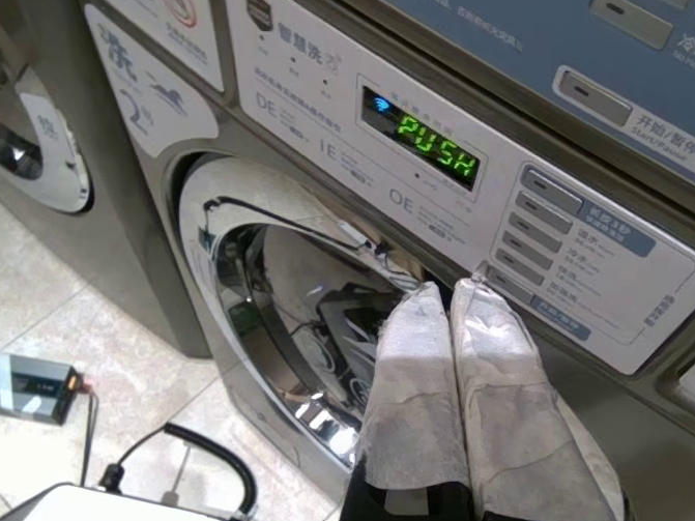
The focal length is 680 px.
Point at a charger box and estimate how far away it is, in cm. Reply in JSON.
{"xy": [6, 383], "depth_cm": 116.9}
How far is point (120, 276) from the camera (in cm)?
110.6
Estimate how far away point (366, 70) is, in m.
0.313
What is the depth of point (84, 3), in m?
0.483
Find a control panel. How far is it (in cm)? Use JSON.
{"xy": [452, 163], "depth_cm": 32.4}
